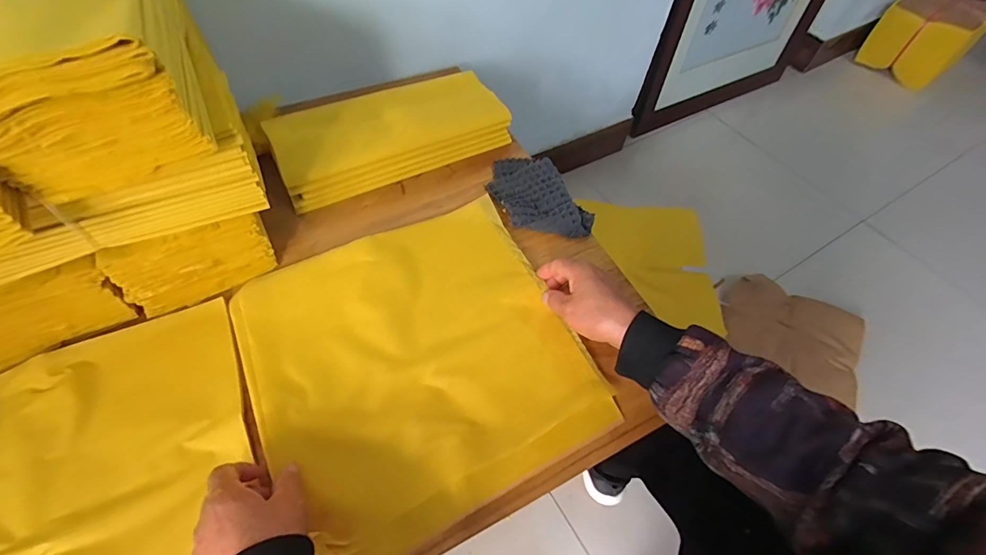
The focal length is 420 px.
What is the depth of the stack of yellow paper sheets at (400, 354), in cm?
44.8
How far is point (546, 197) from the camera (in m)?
0.572
